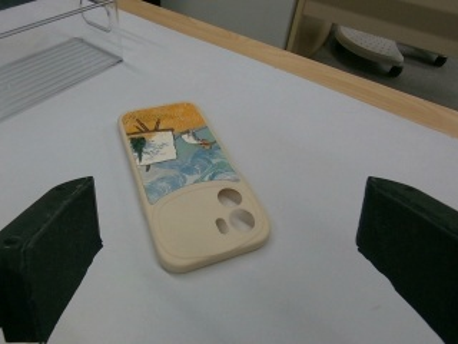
**Question:** Is the phone case small enough across to fit a 14 cm opening?
(1) Yes
(2) No
**Answer:** 1

**Question:** What distance separates the phone case from the camera?
(1) 101.9 cm
(2) 47.2 cm
(3) 21.9 cm
(4) 220.0 cm
**Answer:** 3

